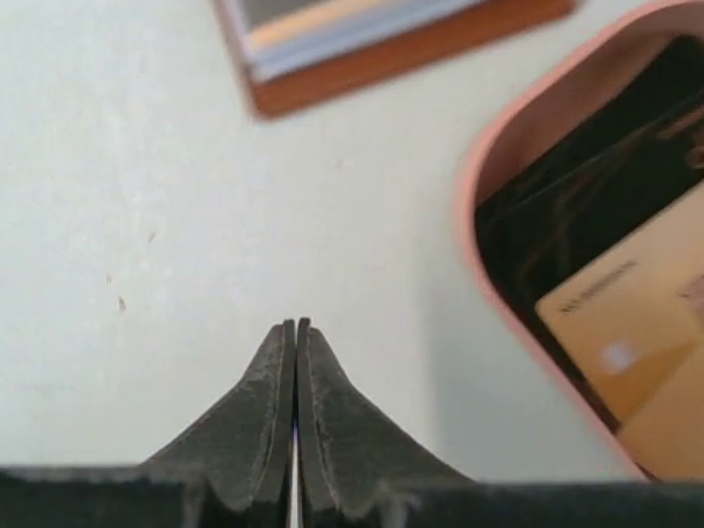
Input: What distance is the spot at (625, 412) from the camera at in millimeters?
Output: 207 mm
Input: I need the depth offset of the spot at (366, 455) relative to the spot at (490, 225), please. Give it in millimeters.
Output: -120 mm
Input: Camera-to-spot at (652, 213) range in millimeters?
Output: 198 mm
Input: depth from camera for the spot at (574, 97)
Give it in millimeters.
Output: 193 mm
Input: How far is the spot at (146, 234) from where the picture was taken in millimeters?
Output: 219 mm
